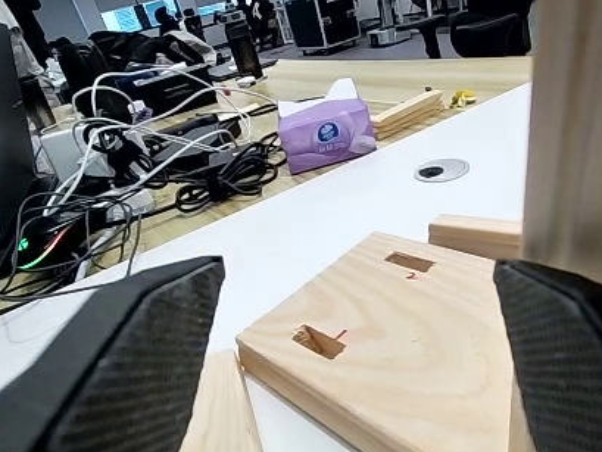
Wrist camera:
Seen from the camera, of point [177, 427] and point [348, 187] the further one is point [348, 187].
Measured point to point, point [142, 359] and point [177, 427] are 1.9 cm apart.
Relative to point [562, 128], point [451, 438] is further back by 9.1 cm.
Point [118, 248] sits 52.0 cm from the camera.
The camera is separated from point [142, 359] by 6.9 cm.
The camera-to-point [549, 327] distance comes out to 6.6 cm.
